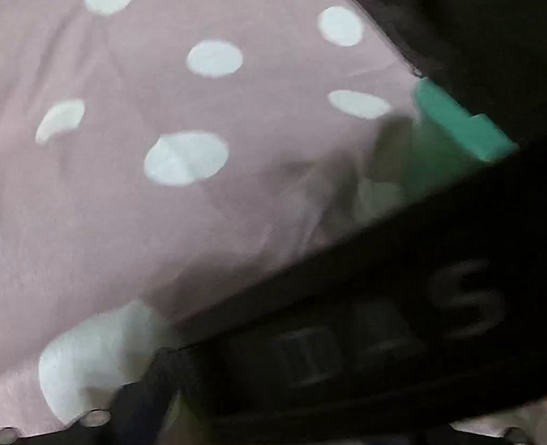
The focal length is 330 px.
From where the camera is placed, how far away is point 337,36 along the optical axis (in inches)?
16.84

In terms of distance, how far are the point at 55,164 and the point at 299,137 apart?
218 mm

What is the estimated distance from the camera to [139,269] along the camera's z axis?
175mm

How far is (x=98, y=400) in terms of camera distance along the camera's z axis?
108 millimetres

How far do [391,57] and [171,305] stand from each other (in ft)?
1.566

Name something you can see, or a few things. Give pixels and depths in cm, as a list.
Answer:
- cloth [103,222]: 19.9 cm

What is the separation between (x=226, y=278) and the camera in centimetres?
14.3

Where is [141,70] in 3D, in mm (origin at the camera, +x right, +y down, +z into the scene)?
(-153, -186, 343)

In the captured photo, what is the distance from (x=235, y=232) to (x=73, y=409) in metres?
0.133

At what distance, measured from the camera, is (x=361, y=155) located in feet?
0.786

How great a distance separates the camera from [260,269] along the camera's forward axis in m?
0.148

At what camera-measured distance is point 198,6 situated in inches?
14.64

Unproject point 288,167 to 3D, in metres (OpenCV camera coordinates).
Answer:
(0.012, -0.042, 0.250)

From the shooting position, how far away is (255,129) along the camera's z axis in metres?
0.285

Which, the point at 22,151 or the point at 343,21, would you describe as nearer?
the point at 22,151

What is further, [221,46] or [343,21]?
[343,21]

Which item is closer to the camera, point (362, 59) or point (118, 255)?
point (118, 255)

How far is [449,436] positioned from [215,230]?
0.546 feet
